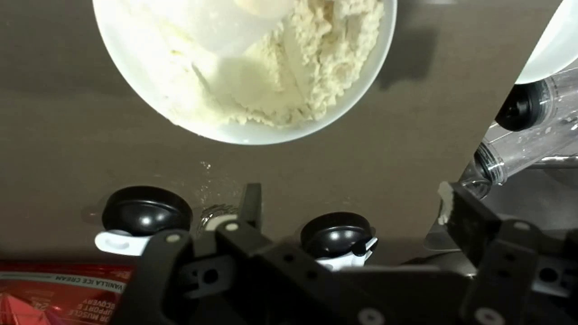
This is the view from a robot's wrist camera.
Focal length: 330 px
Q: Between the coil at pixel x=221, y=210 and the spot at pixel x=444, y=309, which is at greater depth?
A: coil at pixel x=221, y=210
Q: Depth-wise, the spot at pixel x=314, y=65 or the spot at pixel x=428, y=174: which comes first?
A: spot at pixel x=314, y=65
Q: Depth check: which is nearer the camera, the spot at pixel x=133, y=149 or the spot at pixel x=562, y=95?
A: spot at pixel x=133, y=149
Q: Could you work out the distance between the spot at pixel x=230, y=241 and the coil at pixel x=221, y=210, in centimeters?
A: 30.2
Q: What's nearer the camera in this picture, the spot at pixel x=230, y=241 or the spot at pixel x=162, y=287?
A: spot at pixel x=162, y=287
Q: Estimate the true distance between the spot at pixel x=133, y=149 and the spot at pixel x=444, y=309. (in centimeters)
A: 31.3
